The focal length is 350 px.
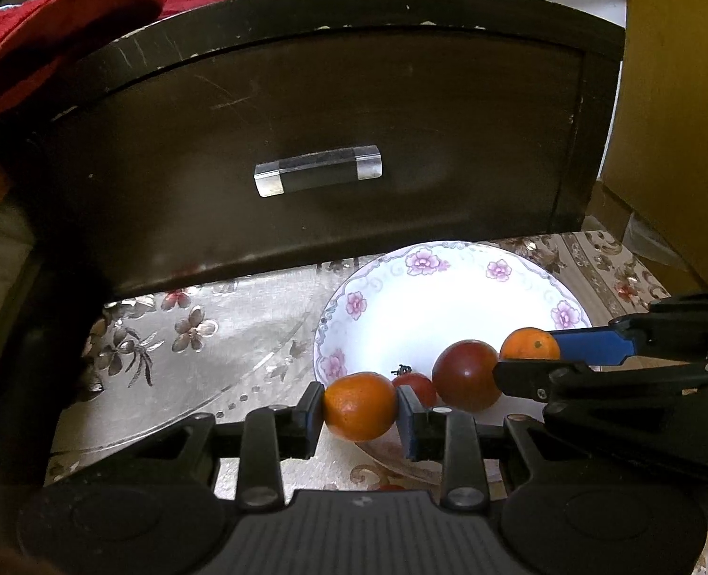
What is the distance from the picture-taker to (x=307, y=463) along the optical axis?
185 millimetres

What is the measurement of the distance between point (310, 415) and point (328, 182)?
0.567ft

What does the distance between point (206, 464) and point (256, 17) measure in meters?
0.229

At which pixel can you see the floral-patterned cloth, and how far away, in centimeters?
[179, 342], 25.5 centimeters

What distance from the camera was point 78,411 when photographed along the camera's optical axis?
0.209 m

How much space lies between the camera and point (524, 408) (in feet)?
0.616

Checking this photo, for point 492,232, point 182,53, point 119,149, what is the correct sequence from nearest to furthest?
point 182,53 < point 119,149 < point 492,232

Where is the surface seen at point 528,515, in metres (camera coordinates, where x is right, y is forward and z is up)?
(0.031, 0.047, -0.040)

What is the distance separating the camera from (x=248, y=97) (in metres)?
0.202

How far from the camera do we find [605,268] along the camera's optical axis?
0.268 meters

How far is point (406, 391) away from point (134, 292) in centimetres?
28.0

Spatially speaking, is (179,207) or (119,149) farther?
(179,207)

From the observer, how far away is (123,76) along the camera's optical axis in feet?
0.541

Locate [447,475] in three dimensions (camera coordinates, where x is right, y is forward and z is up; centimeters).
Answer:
(2.0, 6.6, -4.0)

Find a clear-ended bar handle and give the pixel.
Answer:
(317, 170)

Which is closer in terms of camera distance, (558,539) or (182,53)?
(558,539)

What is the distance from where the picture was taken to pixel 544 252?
0.933 feet

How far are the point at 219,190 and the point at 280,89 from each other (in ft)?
0.291

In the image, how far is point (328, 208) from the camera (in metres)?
0.272
